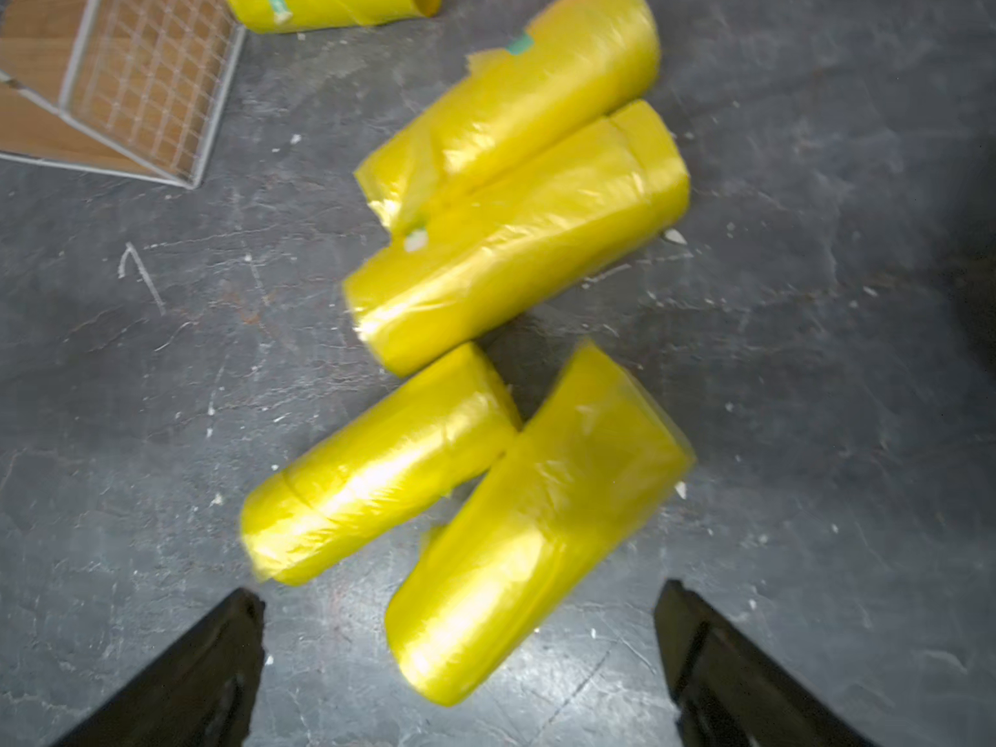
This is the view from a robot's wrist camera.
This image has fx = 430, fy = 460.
what length is the yellow roll at (589, 470)
Measure in cm.
13.0cm
